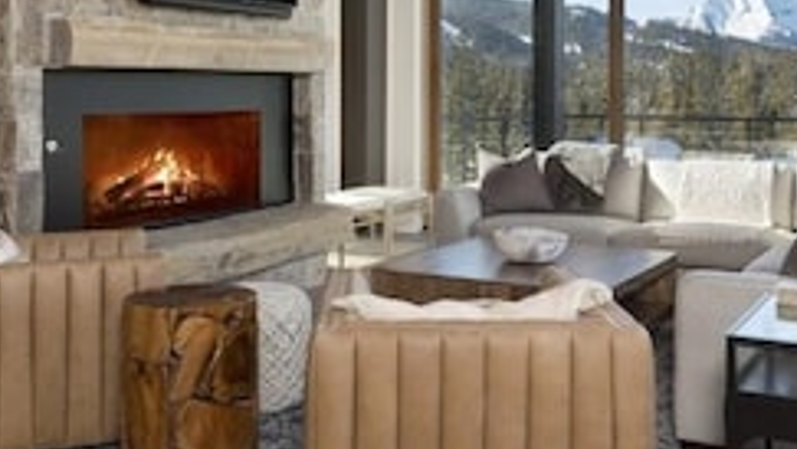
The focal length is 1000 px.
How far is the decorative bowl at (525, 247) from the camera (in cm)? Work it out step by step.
Edge pixels: (491, 242), (568, 246)
Physical size ≈ 31.2 cm
Apparent size = √((568 - 491)² + (246 - 242)²) = 77 px
Distance from the camera = focal length · physical size / apparent size = 1000 · 31.2 / 77 = 405.2 cm
